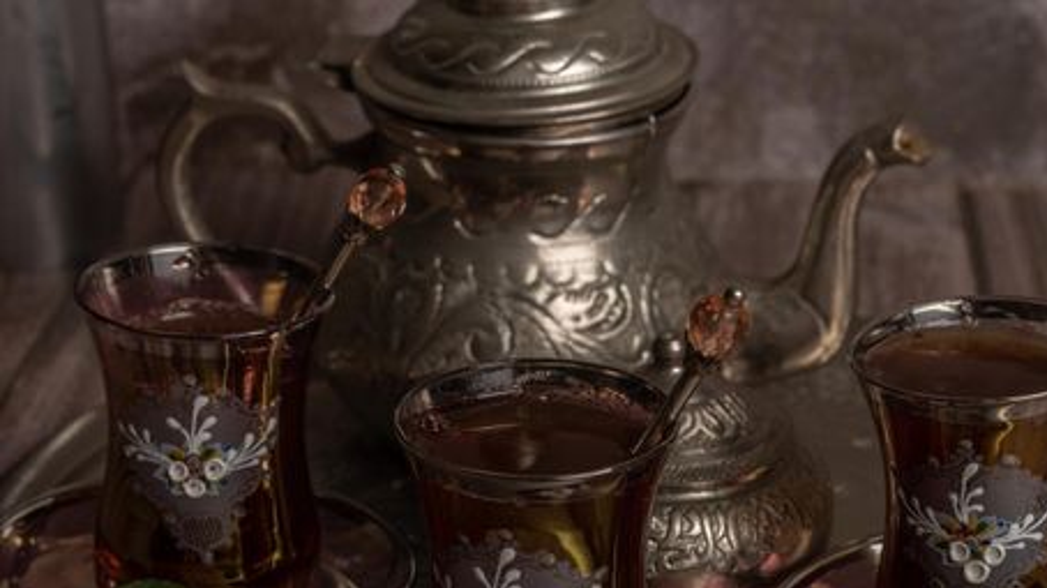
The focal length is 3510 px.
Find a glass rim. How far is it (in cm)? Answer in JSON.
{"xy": [526, 476], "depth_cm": 73.7}
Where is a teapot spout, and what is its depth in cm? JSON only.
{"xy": [824, 259], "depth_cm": 93.3}
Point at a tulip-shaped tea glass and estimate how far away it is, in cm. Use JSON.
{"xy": [206, 430], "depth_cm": 81.8}
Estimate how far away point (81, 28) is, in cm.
111.2
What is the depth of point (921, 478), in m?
0.786
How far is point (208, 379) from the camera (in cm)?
81.4
